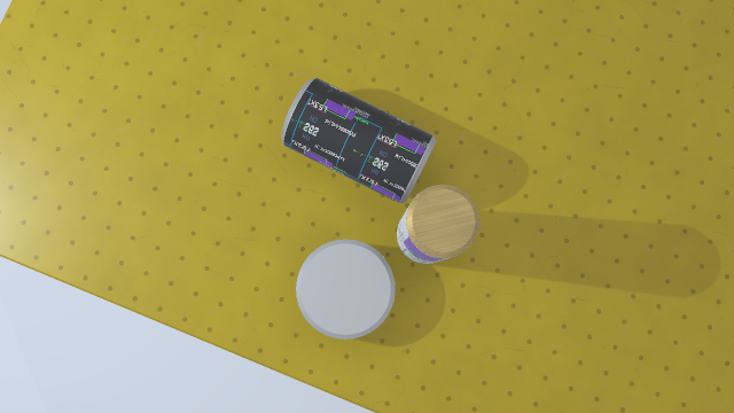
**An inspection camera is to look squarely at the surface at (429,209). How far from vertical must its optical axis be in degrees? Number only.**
0

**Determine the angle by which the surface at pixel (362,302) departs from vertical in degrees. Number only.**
90

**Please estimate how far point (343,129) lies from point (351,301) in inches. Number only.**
6

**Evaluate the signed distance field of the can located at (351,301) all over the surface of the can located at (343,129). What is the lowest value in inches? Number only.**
2

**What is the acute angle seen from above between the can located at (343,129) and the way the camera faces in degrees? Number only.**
67

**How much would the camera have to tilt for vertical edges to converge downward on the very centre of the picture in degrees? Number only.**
7

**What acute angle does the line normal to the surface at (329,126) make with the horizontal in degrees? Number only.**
79

